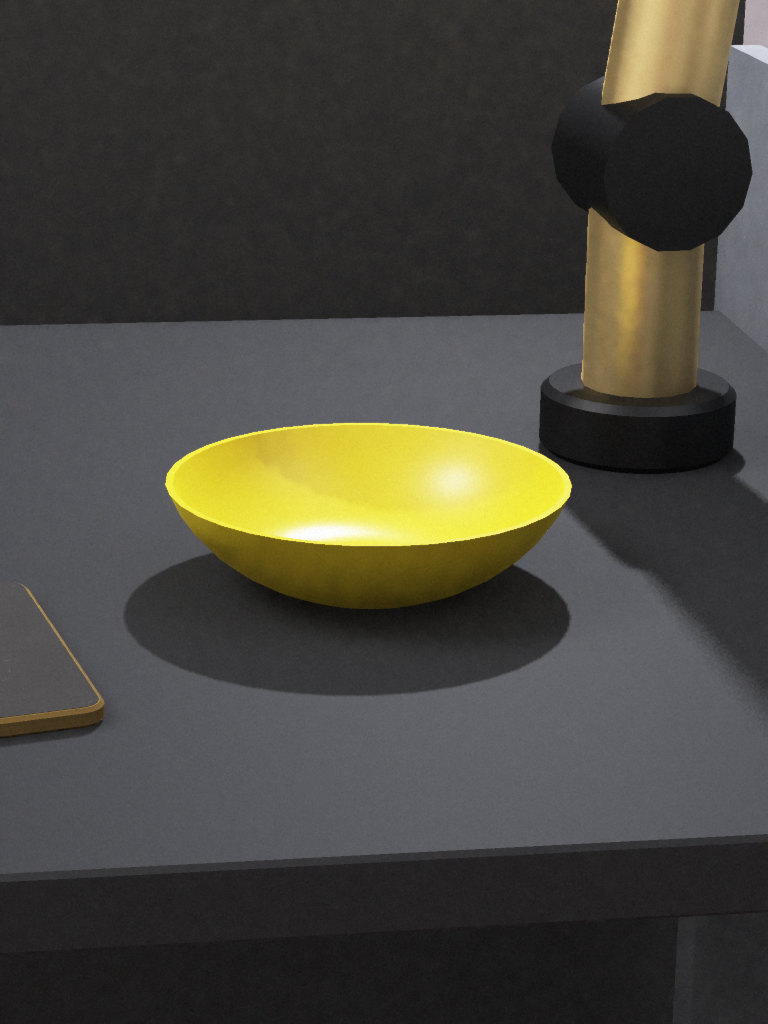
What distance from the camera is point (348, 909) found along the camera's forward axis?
32.50 inches

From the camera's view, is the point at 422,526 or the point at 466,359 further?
the point at 466,359

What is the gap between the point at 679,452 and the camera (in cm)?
122.8

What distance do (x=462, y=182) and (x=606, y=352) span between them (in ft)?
1.178

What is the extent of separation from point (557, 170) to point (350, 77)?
314 mm

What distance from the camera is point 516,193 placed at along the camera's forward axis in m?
1.574

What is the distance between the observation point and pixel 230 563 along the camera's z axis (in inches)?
40.65

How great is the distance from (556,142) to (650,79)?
7.6cm

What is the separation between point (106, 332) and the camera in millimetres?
1490

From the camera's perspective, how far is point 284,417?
132.0 cm

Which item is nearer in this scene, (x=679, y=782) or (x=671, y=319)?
(x=679, y=782)

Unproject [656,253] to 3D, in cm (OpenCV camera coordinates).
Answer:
(13.5, -12.8, 121.4)

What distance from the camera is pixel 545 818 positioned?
85.1 cm

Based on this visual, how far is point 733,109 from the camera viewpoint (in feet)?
4.991

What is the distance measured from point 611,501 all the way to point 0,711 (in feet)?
1.258

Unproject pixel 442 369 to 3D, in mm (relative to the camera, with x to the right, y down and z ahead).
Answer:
(34, -82, 1419)

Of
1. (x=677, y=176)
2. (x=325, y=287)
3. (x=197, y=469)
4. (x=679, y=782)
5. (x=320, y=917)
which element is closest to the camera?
(x=320, y=917)
